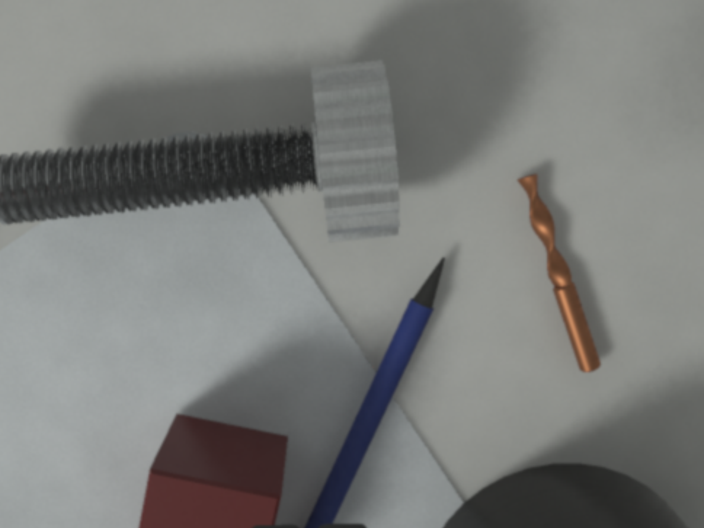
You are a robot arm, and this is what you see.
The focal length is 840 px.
The pen at pixel (370,415) lies at a distance from the spot at (227,348) of about 2.0 inches.
The bolt at pixel (227,165) lies at a distance from the spot at (666,252) of about 5.5 inches.
The spot at (588,221) lies at a distance from the block at pixel (200,520) of about 5.7 inches.
The spot at (412,109) lies at a distance from the spot at (165,325) of about 4.0 inches.
The spot at (450,127) lies at a distance from the spot at (434,431) of about 3.8 inches.
Of the spot at (588,221) and the bolt at pixel (227,165), the shallower in depth is the bolt at pixel (227,165).
Seen from the camera, the spot at (434,431) lies at a depth of 10.8 inches.
